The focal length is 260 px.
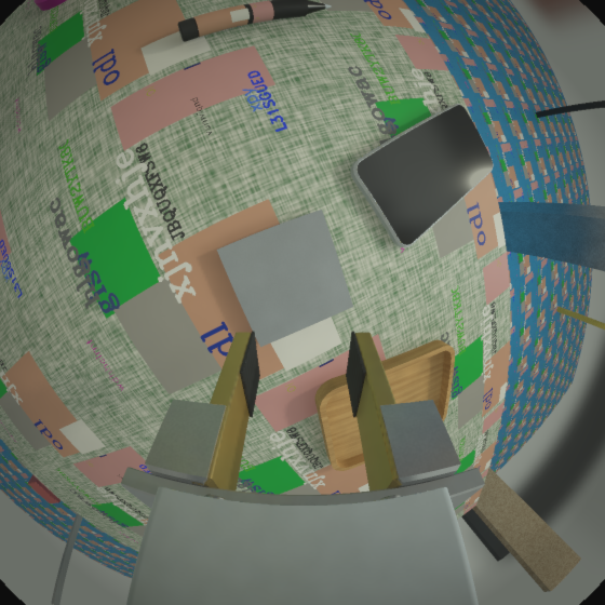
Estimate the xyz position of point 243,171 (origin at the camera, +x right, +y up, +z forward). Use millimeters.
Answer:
(-36, 81, 141)

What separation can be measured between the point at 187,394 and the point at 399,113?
27.0 centimetres

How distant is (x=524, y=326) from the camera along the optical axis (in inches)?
65.56

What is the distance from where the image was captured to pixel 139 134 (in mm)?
117

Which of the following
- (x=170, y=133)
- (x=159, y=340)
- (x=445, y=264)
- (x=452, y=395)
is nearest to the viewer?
(x=170, y=133)

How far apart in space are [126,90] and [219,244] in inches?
5.53

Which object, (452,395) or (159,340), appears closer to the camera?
(159,340)

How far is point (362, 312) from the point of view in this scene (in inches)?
7.27

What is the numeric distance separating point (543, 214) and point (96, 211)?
149.7cm

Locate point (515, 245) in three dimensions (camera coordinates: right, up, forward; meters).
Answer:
(1.184, 0.315, 1.043)

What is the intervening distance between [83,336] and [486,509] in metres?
1.379

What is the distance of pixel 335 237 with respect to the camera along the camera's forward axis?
0.165m

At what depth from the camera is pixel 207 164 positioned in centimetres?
13.5

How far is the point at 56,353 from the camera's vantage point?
0.135 metres

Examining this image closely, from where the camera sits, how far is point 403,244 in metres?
0.170

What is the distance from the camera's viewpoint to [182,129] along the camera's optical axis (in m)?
0.123

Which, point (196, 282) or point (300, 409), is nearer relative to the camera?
point (196, 282)

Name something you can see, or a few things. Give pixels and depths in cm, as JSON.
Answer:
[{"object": "marker", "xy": [246, 19], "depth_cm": 9.6}, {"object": "tile", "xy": [286, 277], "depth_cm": 15.7}, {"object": "phone", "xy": [422, 173], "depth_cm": 15.9}, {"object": "tray", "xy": [404, 388], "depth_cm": 21.3}]
